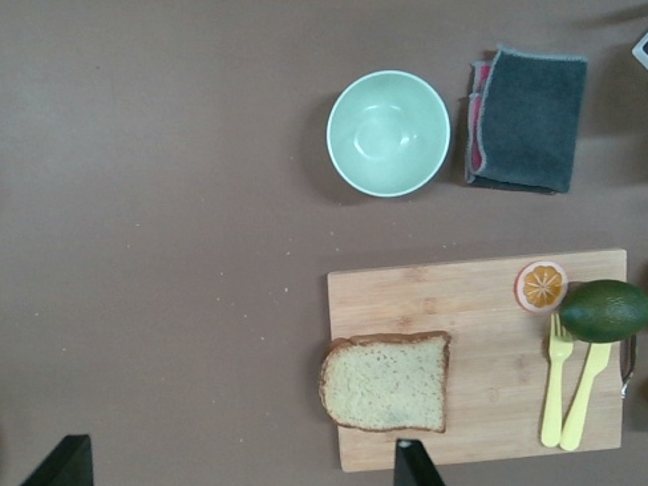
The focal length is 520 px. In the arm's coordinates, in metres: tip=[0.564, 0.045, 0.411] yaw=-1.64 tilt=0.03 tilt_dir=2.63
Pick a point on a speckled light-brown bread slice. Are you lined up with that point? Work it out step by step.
Speckled light-brown bread slice: at (383, 381)
Going straight down, the gripper lands at: (273, 265)
Offset right in the image ~ 0.120 m
Offset up in the image ~ -0.128 m
Image right, in the arm's axes = (cos(yaw), sin(yaw)) = (cos(-1.64), sin(-1.64)) = (-0.069, -0.998)
Image up, in the arm's axes = (-sin(yaw), cos(yaw)) = (0.998, -0.069)
Move = offset right * image right + offset up * image up = 0.120 * (-0.069, -0.998) + (-0.128) * (0.998, -0.069) = (-0.136, -0.111) m
Target = tip + move = (0.564, 0.045) + (-0.136, -0.111) = (0.428, -0.066) m
Length of the move = sqrt((-0.136)**2 + (-0.111)**2) = 0.176 m
Lined up (within 0.02 m)? 0.176 >= 0.02, so no
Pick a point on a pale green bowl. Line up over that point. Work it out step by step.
Pale green bowl: at (389, 122)
Going straight down, the gripper lands at: (273, 265)
Offset right in the image ~ 0.124 m
Offset up in the image ~ 0.151 m
Image right, in the arm's axes = (cos(yaw), sin(yaw)) = (cos(-1.64), sin(-1.64)) = (-0.069, -0.998)
Image up, in the arm's axes = (-sin(yaw), cos(yaw)) = (0.998, -0.069)
Move = offset right * image right + offset up * image up = 0.124 * (-0.069, -0.998) + 0.151 * (0.998, -0.069) = (0.142, -0.134) m
Target = tip + move = (0.564, 0.045) + (0.142, -0.134) = (0.706, -0.089) m
Length of the move = sqrt(0.142**2 + (-0.134)**2) = 0.195 m
Lined up before moving (within 0.02 m)? 0.195 >= 0.02, so no
